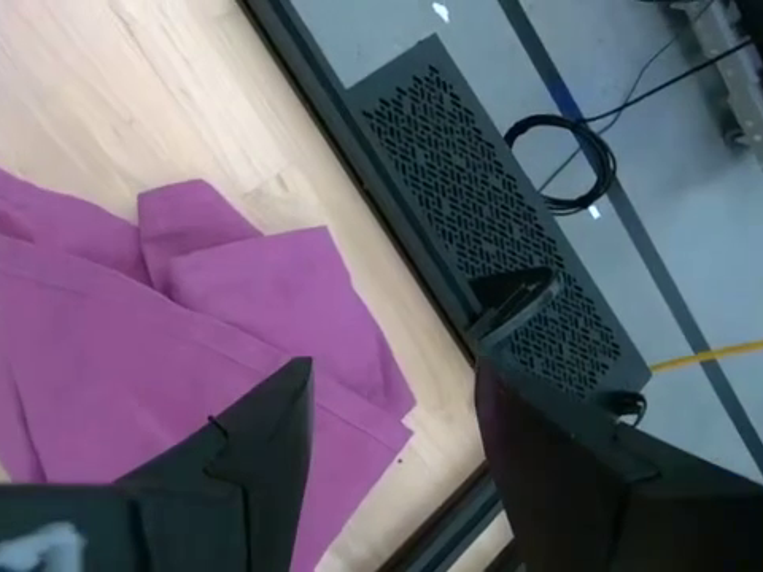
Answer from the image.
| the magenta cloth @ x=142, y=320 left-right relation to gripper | Left |
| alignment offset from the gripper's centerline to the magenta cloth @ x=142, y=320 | 10.2 cm to the left and 3.9 cm down |
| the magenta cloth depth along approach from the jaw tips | 11.7 cm |
